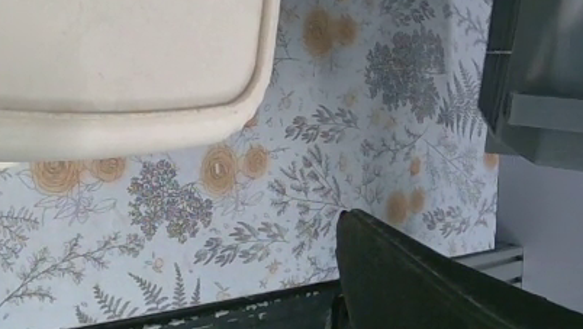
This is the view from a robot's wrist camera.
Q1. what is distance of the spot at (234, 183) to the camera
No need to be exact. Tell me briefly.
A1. Close to 52 cm.

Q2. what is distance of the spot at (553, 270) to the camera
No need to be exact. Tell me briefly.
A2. Close to 92 cm.

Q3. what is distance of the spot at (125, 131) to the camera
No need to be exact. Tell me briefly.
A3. Close to 21 cm.

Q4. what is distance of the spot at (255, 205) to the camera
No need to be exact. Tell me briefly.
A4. Close to 54 cm.

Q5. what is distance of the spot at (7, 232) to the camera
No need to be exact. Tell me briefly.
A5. Close to 37 cm.

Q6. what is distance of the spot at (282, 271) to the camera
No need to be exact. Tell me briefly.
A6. Close to 57 cm.

